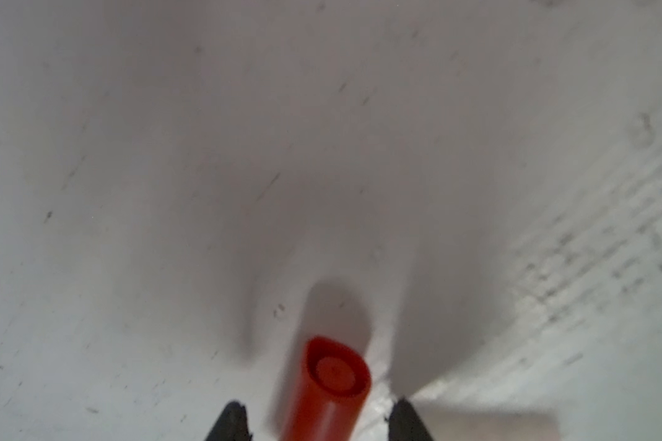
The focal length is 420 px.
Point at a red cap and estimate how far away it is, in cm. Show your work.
Position in the image: (334, 373)
Endpoints: (287, 421), (349, 439)
Span in pixels = √((349 - 287)² + (439 - 421)²) = 65 px
Actual span ≈ 1.4 cm
Depth = focal length × actual span / span in pixels = 420 × 1.4 / 65 = 9.0 cm
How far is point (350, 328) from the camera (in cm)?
9.9
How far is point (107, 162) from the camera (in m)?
0.098
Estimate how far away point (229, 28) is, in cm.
8.3
